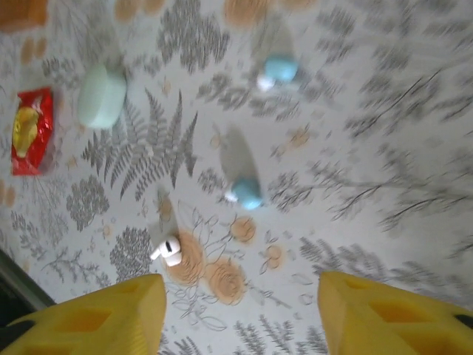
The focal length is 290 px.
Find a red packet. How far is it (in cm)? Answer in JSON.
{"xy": [33, 118], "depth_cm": 33.4}
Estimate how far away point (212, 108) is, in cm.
21.5
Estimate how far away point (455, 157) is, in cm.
13.5
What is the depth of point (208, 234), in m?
0.207
